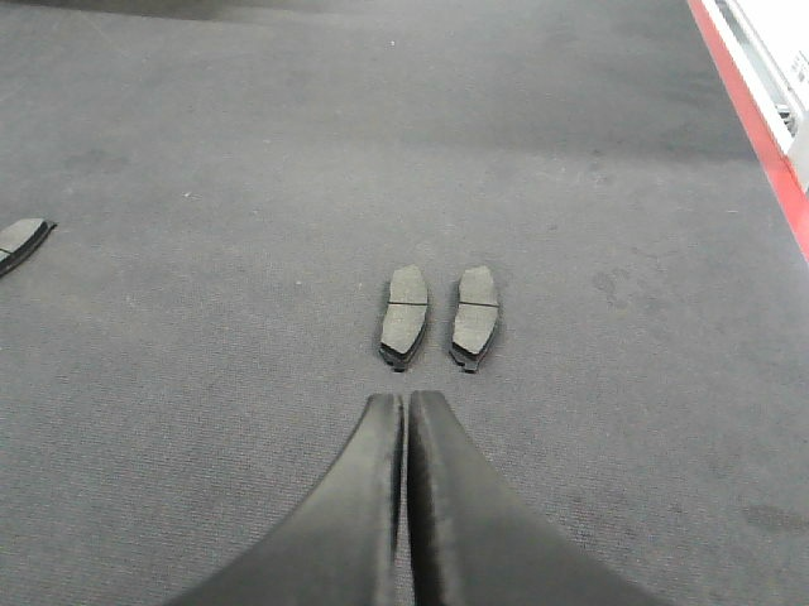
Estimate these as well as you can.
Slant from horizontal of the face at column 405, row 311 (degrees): 3
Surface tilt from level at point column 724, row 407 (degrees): 0
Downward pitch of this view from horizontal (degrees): 47
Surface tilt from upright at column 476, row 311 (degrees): 89
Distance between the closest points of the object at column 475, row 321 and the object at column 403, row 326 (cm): 2.3
